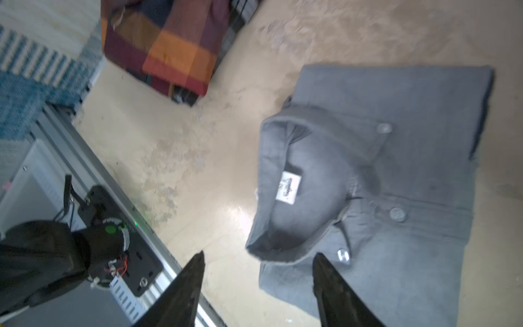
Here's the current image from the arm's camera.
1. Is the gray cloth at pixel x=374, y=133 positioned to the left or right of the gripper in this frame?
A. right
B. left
A.
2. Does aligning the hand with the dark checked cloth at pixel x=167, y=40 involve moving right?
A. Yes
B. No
B.
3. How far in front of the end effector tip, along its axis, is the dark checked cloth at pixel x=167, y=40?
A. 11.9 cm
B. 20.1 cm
B.
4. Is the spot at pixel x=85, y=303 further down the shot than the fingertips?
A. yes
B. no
A.
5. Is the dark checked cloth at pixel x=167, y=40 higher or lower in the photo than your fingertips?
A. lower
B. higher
B.
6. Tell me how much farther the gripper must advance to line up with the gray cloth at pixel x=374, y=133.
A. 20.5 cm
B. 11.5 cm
B.
